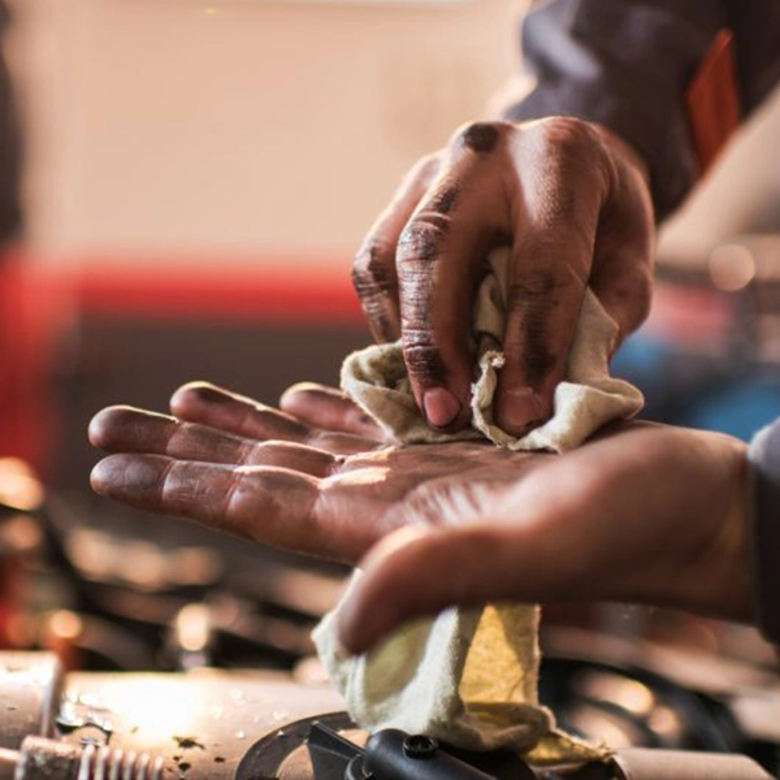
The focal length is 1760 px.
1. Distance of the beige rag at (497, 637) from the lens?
509 mm.
